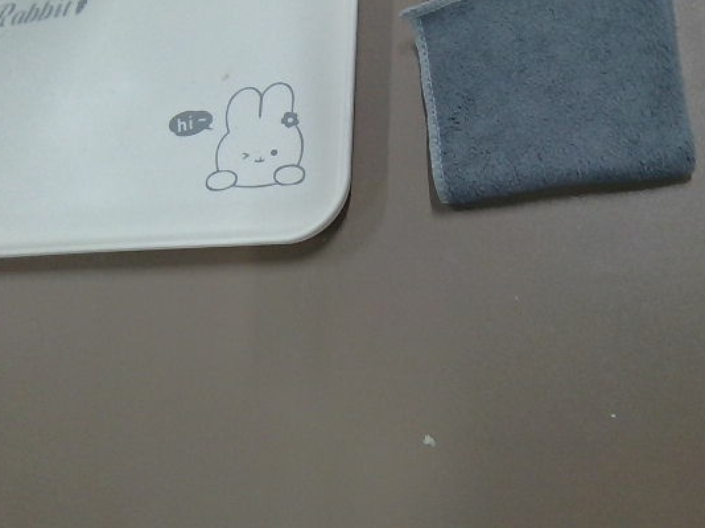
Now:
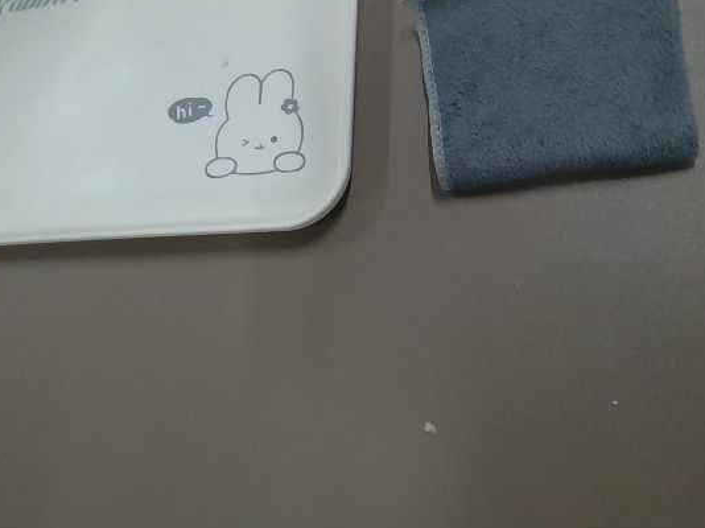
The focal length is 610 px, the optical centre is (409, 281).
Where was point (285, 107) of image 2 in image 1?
[285, 120]
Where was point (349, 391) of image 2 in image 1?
[348, 404]
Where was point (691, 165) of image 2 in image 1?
[687, 179]
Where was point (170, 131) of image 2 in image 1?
[171, 144]
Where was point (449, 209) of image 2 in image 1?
[448, 222]
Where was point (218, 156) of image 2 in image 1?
[219, 169]
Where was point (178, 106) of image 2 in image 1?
[179, 119]
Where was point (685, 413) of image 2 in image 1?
[683, 427]
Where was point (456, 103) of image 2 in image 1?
[454, 117]
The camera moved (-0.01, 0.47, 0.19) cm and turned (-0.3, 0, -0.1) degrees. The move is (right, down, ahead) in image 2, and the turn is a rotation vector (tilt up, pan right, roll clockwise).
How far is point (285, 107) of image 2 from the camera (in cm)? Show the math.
Match in image 1: (285, 120)
Lens distortion: small
Without the rotation = (285, 120) rotated by (0.3, 0, 0.1) degrees = (285, 116)
Disparity in y = 116 − 107 = 9 px, too small to triangulate
Depth by eye ≈ 34.4 cm
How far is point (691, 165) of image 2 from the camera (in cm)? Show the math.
Match in image 1: (687, 179)
Lens distortion: small
Without the rotation = (687, 179) rotated by (0.3, 0, 0.1) degrees = (687, 176)
Disparity in y = 176 − 165 = 11 px
Pixels from centre = 176 − 281 = -105 px
Depth = (focal length × move down − pixels from centre × move ahead) ÷ disparity = (610 × 0.47 − (-105) × 0.19) ÷ 11 = (286.7 − (-19.95)) ÷ 11 = 306.65 ÷ 11 = 27.9 cm
